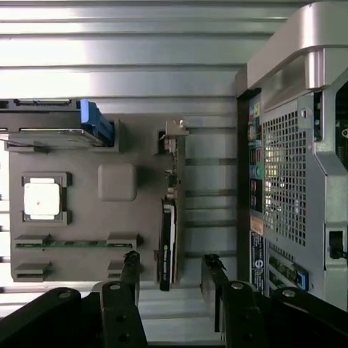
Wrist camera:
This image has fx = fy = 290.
Query: Say the depth of the tray seen at (87, 218). Use mm. Tell me briefly.
Result: Estimated at 350 millimeters.
Query: Say the depth of pixel (324, 138). Use mm. Tell me briefly.
Result: Estimated at 218 millimeters.
Query: Say the depth of the gpu seen at (169, 218). Use mm. Tell me briefly.
Result: Estimated at 283 millimeters.
